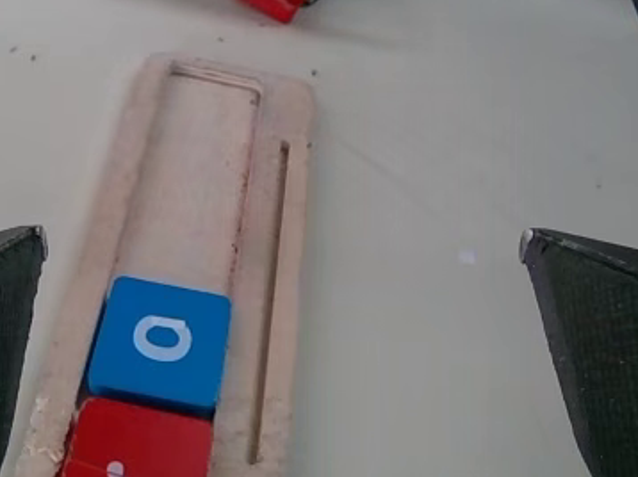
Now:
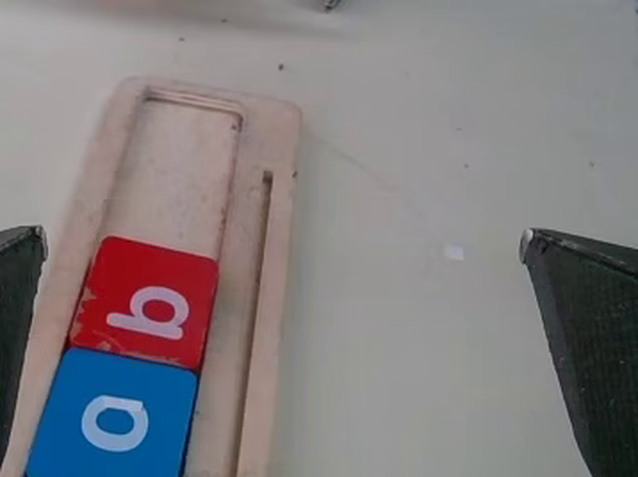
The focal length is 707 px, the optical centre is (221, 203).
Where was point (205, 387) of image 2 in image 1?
[234, 325]
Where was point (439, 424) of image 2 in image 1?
[442, 384]
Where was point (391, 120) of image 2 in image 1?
[413, 117]
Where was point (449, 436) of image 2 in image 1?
[450, 395]
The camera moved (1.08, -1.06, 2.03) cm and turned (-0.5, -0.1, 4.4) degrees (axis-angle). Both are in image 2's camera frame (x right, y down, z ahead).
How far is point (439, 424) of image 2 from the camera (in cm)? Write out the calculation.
Same point in image 1: (442, 384)
Lens distortion: small
With the camera's turn undone = (442, 384) rotated by (0.5, 0.1, -4.4) degrees = (456, 360)
Disparity in y = 360 - 424 = -64 px
Pixels from centre = 360 - 203 = 157 px
Depth = (focal length × move down - pixels from centre × move ahead) / disparity = (707 × (-1.06) - 157 × 2.03) / (-64) = (-749.42 - 318.71) / (-64) = -1068.13 / (-64) = 16.7 cm
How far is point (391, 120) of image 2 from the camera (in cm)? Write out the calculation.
Same point in image 1: (413, 117)
Lens distortion: small
With the camera's turn undone = (413, 117) rotated by (0.5, 0.1, -4.4) degrees = (407, 96)
Disparity in y = 96 - 120 = -24 px
Pixels from centre = 96 - 203 = -107 px
Depth = (focal length × move down - pixels from centre × move ahead) / disparity = (707 × (-1.06) - (-107) × 2.03) / (-24) = (-749.42 - (-217.21)) / (-24) = -532.21 / (-24) = 22.2 cm
